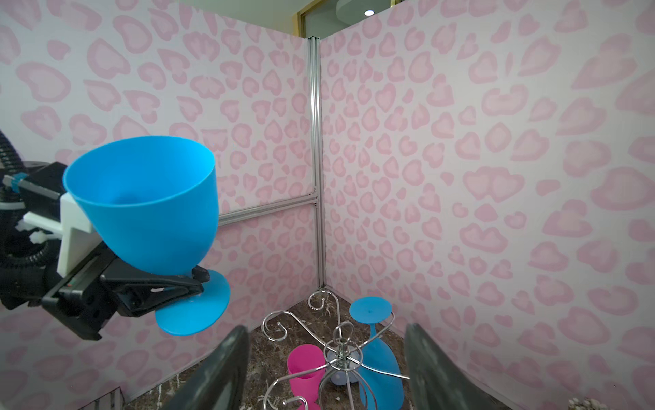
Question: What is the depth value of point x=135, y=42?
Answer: Approximately 55.1 cm.

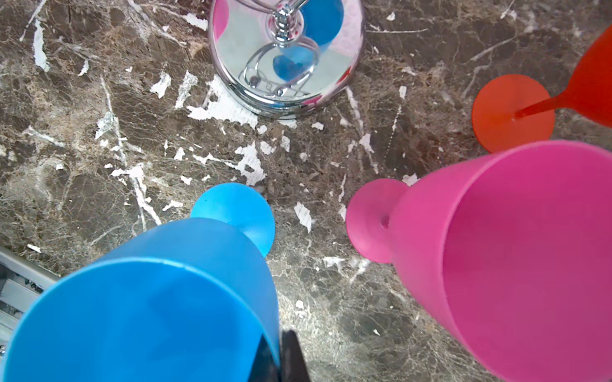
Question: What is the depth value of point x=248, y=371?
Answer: Approximately 11.2 cm.

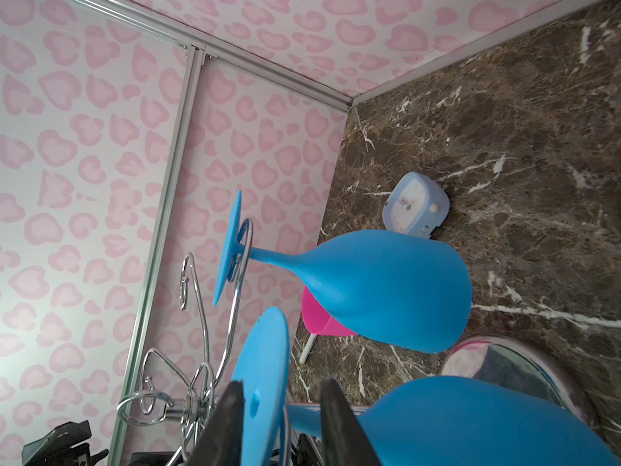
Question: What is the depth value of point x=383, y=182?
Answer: Approximately 58.8 cm.

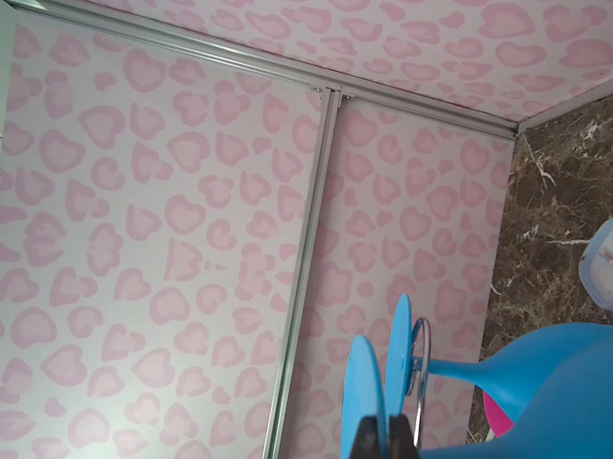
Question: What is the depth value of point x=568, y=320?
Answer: Approximately 45.4 cm.

